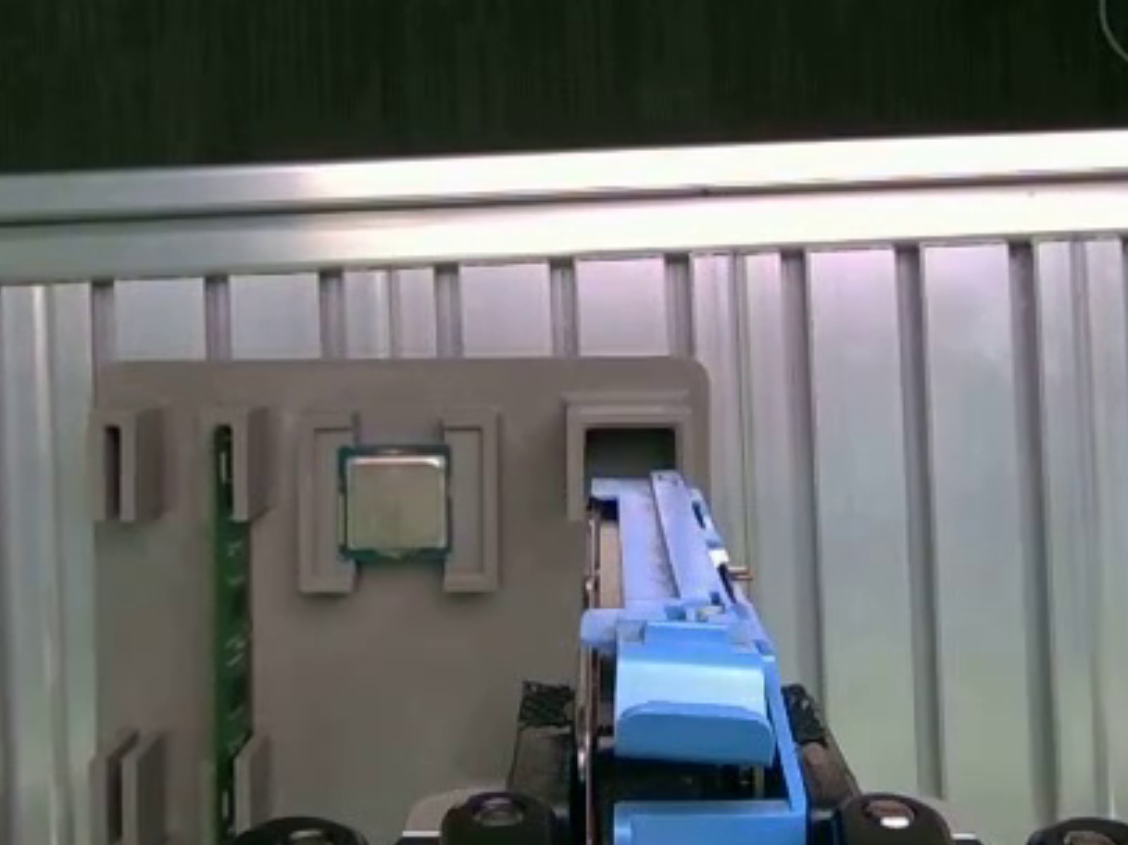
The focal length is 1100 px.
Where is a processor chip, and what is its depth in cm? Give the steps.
Pixel: (395, 487)
Endpoints: (394, 448), (394, 557)
Apparent span = 557 − 448 = 109 px
Actual span ≈ 3.5 cm
Distance from the camera = focal length × actual span ÷ apparent span = 1100 × 3.5 ÷ 109 = 35.3 cm
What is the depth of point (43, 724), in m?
0.372
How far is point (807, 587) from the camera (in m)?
0.376
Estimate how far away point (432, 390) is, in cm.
36.7
